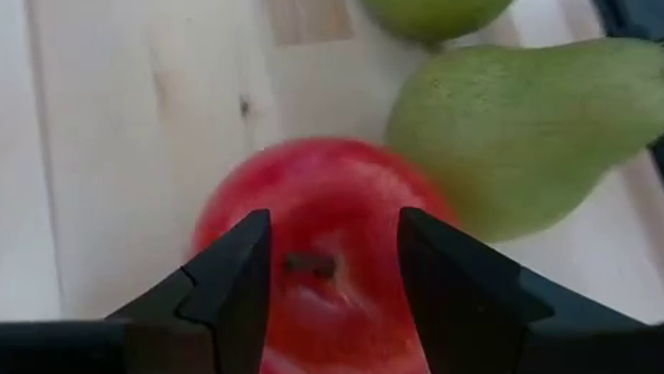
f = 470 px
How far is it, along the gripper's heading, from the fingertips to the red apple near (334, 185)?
13 mm
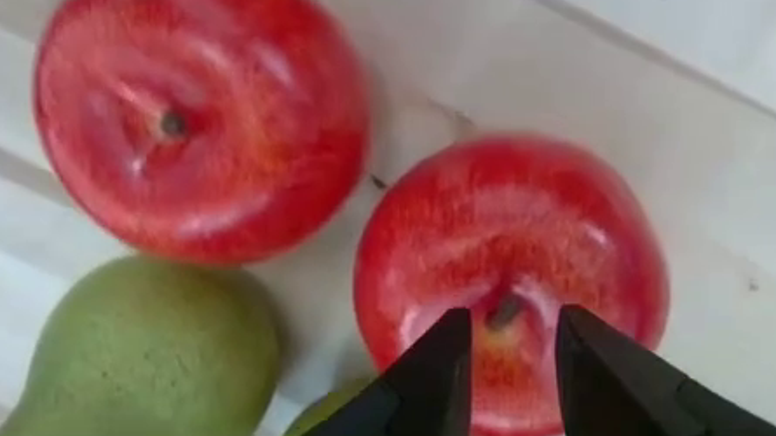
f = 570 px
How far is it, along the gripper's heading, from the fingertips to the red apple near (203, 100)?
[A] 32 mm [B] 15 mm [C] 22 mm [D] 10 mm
[A] 32 mm
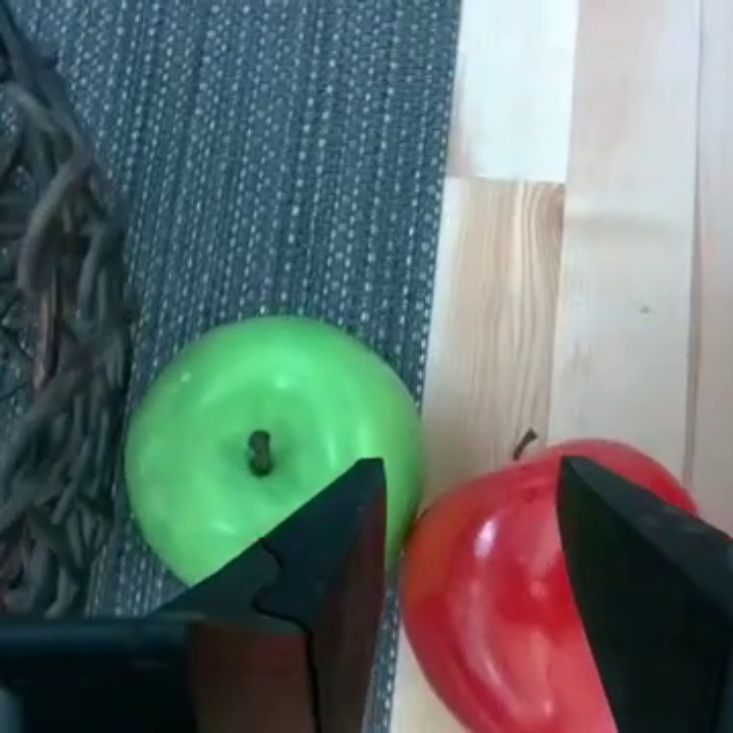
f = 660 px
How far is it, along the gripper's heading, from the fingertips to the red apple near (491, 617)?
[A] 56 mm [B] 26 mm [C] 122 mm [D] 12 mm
[B] 26 mm
